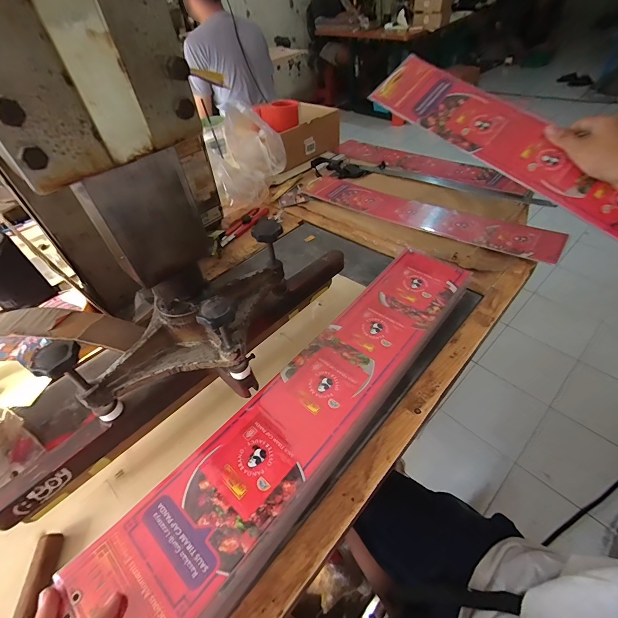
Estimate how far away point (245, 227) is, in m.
0.73
